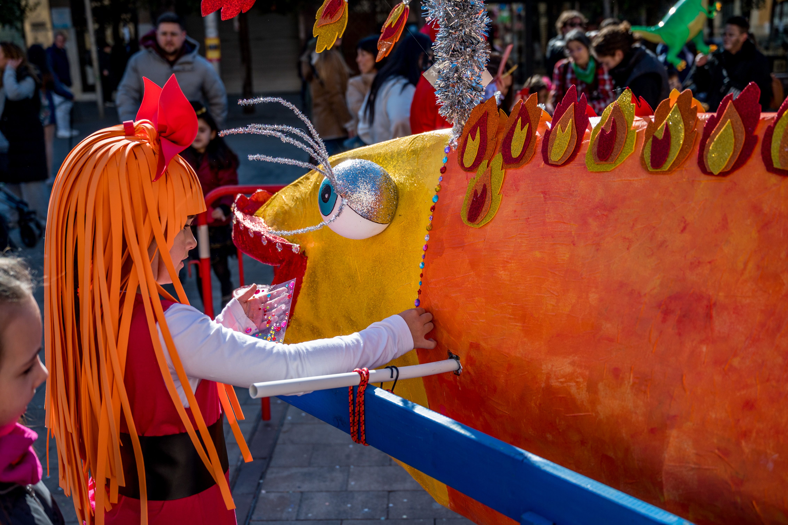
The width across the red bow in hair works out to 0.1 metres.
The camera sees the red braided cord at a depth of 1.9 metres.
